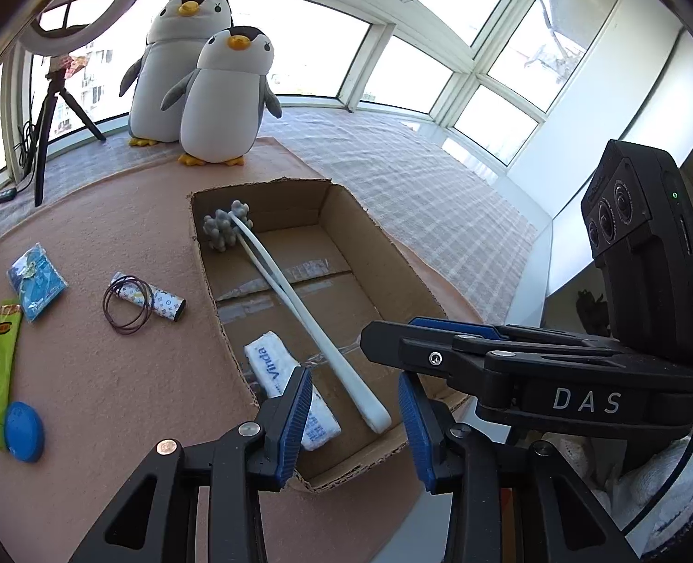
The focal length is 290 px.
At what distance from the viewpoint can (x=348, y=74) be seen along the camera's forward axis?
71.5 cm

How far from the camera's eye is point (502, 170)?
118.7 centimetres

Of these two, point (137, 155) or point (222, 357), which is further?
point (137, 155)

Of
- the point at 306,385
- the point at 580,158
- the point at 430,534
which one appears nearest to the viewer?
the point at 306,385

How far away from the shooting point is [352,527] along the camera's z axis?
0.15 meters

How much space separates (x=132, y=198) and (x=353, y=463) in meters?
0.38

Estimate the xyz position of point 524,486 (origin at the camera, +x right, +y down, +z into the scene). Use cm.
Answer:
(4.8, 5.5, 5.0)

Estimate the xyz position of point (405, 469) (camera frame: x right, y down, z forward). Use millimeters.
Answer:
(49, 158, 198)

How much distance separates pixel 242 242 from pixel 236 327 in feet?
0.29

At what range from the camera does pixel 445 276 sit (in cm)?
39.3

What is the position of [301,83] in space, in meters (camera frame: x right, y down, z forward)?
(-0.131, -0.569, 0.665)

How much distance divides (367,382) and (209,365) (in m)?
0.13

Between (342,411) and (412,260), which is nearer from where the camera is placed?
(342,411)

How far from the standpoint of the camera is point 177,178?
1.067ft

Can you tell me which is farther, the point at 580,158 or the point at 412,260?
the point at 580,158

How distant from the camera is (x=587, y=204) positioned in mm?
120

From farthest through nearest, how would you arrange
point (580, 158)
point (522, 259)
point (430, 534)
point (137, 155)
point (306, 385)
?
1. point (580, 158)
2. point (522, 259)
3. point (137, 155)
4. point (430, 534)
5. point (306, 385)

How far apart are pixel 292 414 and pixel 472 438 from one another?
0.06 metres

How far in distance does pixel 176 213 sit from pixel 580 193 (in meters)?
1.49

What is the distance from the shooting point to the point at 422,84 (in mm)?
1009

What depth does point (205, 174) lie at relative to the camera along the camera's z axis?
35.0 centimetres

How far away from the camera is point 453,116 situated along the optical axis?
48.38 inches

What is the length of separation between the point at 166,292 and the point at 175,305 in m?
0.02
